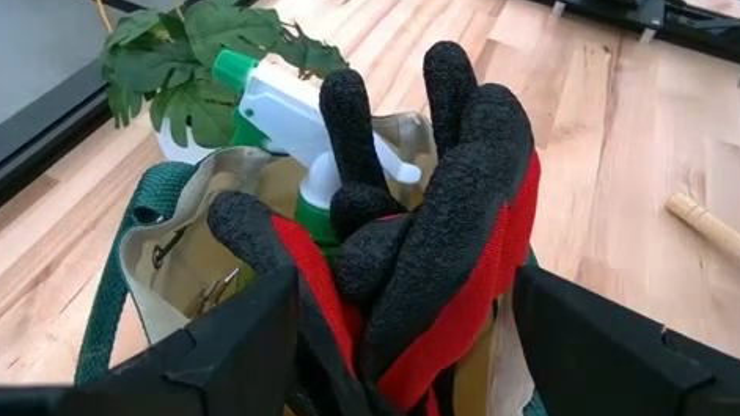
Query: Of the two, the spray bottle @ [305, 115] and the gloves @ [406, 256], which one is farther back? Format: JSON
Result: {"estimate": "spray bottle"}
